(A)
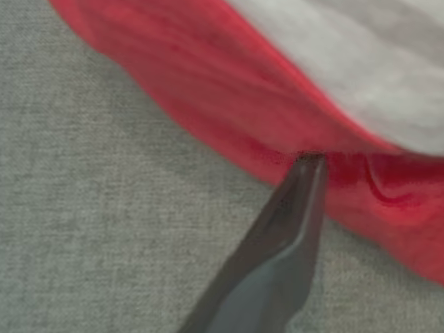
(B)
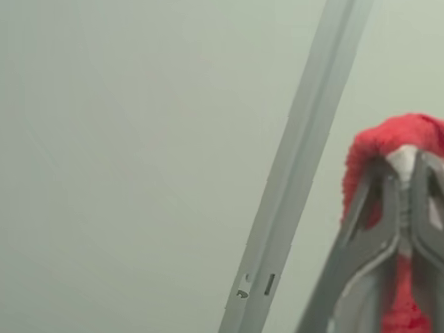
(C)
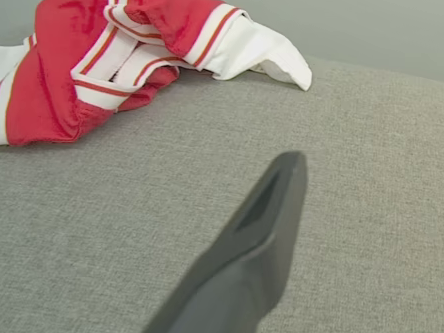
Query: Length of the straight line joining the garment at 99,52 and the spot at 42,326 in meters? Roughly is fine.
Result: 0.18
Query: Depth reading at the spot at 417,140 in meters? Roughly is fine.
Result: 0.34
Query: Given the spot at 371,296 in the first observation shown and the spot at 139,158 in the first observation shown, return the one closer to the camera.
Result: spot at 371,296 in the first observation shown
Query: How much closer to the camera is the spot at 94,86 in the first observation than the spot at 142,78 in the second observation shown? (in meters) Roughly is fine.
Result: 0.48
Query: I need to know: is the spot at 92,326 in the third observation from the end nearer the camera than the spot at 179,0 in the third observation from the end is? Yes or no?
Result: no
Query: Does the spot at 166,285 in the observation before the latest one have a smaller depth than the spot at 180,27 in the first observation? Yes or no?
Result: no
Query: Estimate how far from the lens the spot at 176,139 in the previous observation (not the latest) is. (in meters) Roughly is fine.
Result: 0.67
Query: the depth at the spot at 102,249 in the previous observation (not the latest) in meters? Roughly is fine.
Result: 0.68
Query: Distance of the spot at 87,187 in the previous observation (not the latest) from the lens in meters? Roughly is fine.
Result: 0.66
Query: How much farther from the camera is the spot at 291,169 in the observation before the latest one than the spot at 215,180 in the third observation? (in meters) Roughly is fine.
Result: 0.41
